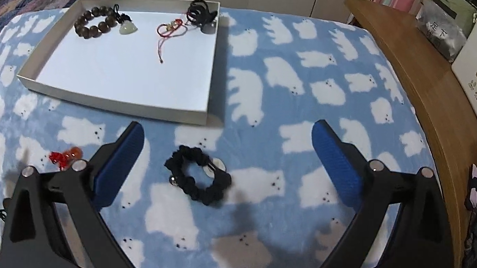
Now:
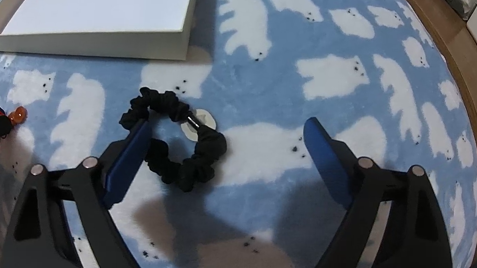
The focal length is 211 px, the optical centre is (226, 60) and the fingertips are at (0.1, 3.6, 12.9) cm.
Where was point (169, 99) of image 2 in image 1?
[197, 152]
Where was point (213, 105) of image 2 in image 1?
[224, 155]
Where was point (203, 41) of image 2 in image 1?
[217, 110]
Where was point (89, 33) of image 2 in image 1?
[136, 104]
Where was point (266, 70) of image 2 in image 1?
[259, 133]
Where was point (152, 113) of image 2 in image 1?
[185, 160]
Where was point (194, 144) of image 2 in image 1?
[212, 179]
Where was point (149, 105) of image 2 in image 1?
[183, 155]
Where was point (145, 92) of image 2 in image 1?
[182, 148]
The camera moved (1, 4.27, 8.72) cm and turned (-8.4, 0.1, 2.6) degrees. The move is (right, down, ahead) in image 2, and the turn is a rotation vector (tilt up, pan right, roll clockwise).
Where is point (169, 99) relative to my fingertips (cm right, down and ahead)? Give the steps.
In image 1: (197, 152)
Lens distortion: small
Without the rotation = (197, 152) rotated by (8.4, -0.1, -2.6) degrees = (201, 118)
Shift in x = 201 − 169 = 32 px
Pixels from centre = 201 − 226 = -25 px
Depth = (focal length × move right − pixels from centre × move ahead) ÷ shift = (211 × 1 − (-25) × 8.72) ÷ 32 = (211 − (-218)) ÷ 32 = 429 ÷ 32 = 13.4 cm
Right of the camera ≈ -3.8 cm
Down from the camera ≈ 2.5 cm
From the fingertips = (right, down, depth) − fingertips = (-3.8, 2.5, 13.4) − (0.1, 3.6, 12.9) = (-3.9, -1.1, 0.5) cm
Between the fingers? maybe
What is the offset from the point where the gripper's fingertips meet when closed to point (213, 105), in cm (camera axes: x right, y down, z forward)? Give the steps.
In image 1: (224, 155)
Lens distortion: too large to triangulate
Estimated depth ≈ 14.9 cm
Right of the camera = (x − centre x) × depth ÷ focal length = (213 − 226) × 14.9 ÷ 211 = -0.9 cm
Down from the camera = (y − centre y) × depth ÷ focal length = (105 − 60) × 14.9 ÷ 211 = 3.2 cm
From the fingertips = (right, down, depth) − fingertips = (-0.9, 3.2, 14.9) − (0.1, 3.6, 12.9) = (-1.0, -0.4, 2.0) cm
Between the fingers? no
